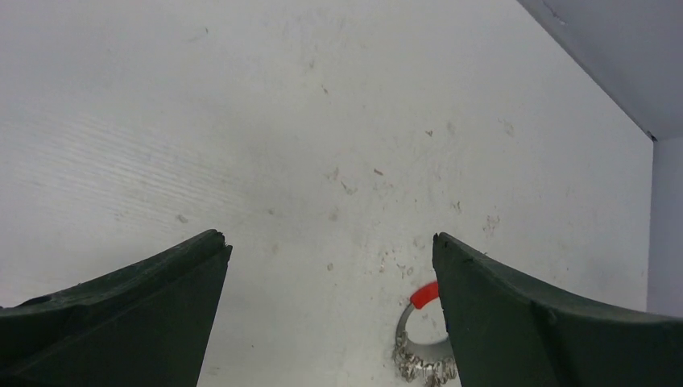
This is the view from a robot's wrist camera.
> what is distance between the point at x=216, y=249 and the point at x=332, y=302
In inches, please. Roughly is fine. Digits only.
8
> The point at x=324, y=276 — depth, in inches? Roughly is fine. Digits only.
13
> Do you think the point at x=394, y=159 or the point at x=68, y=174 is closer to the camera?
point at x=68, y=174
> quick q: the point at x=216, y=249 farther from cam than the point at x=332, y=302?
no
> From the camera's point of view, which is nearer: the point at x=631, y=80 or the point at x=663, y=128?
point at x=631, y=80
